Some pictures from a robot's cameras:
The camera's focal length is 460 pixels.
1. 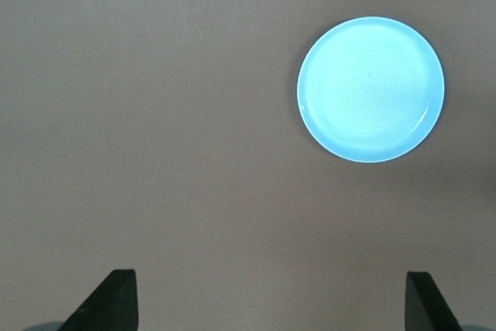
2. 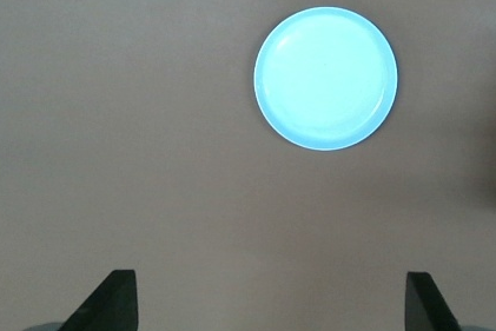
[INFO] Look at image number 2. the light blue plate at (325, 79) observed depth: 60 cm
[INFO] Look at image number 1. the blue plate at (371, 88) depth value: 59 cm
